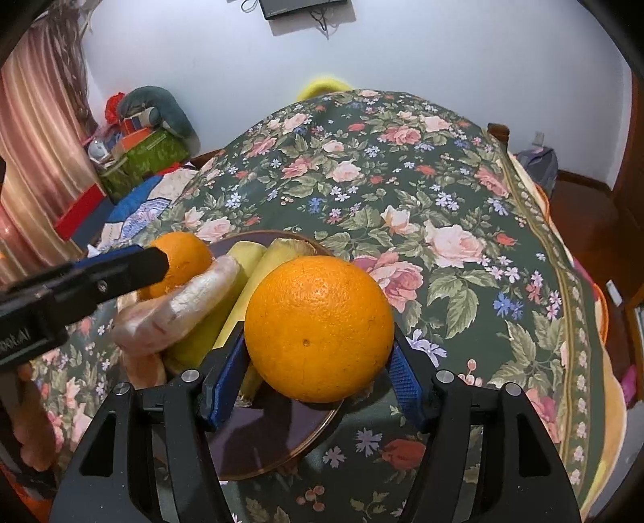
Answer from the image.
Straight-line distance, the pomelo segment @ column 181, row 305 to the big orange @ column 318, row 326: 3.1 inches.
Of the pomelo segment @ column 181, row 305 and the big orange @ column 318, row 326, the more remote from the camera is the pomelo segment.
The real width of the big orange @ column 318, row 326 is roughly 2.4 inches.
